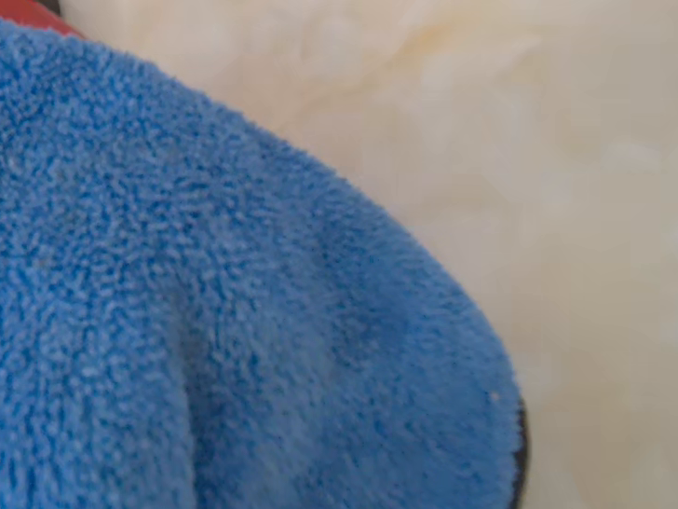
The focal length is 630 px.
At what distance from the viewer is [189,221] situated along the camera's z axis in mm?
79

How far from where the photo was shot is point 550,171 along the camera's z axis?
17.9 cm

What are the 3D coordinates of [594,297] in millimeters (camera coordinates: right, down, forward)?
(53, 10, 171)

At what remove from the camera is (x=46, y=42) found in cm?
8.5

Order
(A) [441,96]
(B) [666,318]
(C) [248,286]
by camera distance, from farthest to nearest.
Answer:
1. (A) [441,96]
2. (B) [666,318]
3. (C) [248,286]

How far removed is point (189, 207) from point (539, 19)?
0.134 metres

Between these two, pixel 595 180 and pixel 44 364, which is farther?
pixel 595 180

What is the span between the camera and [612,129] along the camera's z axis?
0.179 m

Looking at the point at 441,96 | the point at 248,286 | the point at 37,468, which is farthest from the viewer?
the point at 441,96

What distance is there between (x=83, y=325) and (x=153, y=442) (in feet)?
0.048

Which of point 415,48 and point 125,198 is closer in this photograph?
point 125,198

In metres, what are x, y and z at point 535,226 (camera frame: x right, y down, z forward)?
(0.043, -0.006, 0.177)

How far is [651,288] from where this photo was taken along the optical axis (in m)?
0.170

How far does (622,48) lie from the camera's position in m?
0.182

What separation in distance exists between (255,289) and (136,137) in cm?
2.5

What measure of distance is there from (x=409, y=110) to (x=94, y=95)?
11.9 centimetres

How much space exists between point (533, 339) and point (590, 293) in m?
0.015

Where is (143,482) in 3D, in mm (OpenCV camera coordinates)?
(-20, 22, 63)

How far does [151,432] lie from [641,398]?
12.8 cm

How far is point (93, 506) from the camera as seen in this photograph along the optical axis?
60mm

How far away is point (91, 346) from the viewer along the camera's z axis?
0.066 metres

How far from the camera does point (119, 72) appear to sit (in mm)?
87
